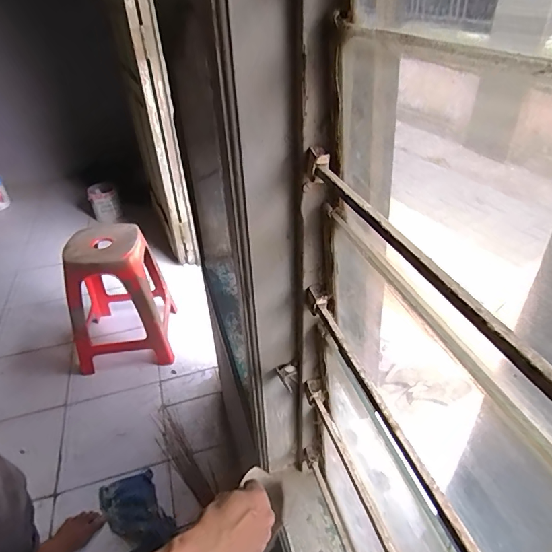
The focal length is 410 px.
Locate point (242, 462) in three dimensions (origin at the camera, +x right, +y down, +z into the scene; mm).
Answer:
(-97, 534, 1185)

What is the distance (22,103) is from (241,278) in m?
2.639

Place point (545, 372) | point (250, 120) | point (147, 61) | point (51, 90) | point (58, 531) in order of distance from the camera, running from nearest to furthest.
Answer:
1. point (545, 372)
2. point (250, 120)
3. point (58, 531)
4. point (147, 61)
5. point (51, 90)

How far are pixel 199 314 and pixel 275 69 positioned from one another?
5.580ft

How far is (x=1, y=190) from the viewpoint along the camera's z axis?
2413mm

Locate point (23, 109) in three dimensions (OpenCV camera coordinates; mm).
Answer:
(-1471, -969, 2411)

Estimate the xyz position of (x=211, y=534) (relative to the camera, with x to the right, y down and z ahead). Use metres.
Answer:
(-0.067, 0.269, 0.431)

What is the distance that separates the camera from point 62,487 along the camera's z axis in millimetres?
1149

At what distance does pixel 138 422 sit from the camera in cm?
131.8

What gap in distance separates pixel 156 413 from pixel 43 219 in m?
1.710

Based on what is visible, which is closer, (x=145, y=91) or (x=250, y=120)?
(x=250, y=120)

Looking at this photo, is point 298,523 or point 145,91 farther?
point 145,91

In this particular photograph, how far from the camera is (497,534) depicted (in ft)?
0.774

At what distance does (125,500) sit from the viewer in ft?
3.666

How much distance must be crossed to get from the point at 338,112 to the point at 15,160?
8.864 feet

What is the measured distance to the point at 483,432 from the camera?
226mm

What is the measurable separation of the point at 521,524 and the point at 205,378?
1321 millimetres

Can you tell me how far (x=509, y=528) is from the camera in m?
0.226

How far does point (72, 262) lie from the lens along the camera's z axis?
1319mm

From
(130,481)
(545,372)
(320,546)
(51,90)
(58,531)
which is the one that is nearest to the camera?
(545,372)

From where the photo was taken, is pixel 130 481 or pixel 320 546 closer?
pixel 320 546

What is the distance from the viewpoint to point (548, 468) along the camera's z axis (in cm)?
18.1

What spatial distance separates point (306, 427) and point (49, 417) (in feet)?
3.689
